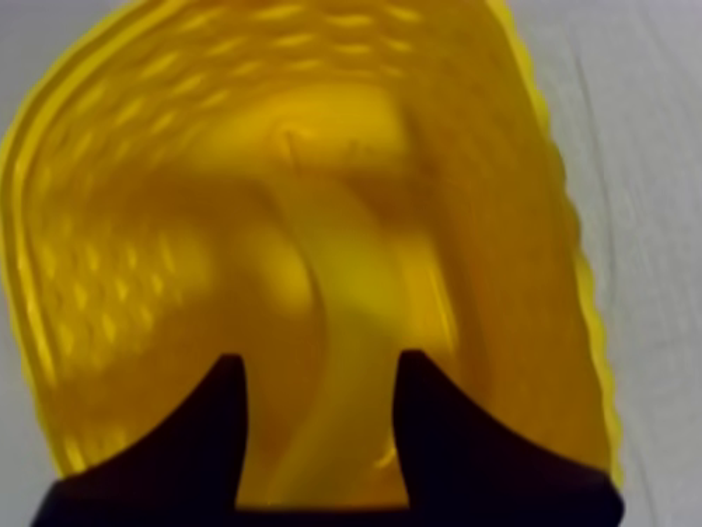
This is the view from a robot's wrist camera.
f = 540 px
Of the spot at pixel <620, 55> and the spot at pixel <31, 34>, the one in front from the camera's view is the spot at pixel <620, 55>.
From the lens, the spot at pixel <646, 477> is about 0.242 m away.
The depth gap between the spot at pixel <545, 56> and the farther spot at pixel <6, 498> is 0.072 m.
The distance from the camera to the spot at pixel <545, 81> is 0.249 m.
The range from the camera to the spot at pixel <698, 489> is 0.235 m.
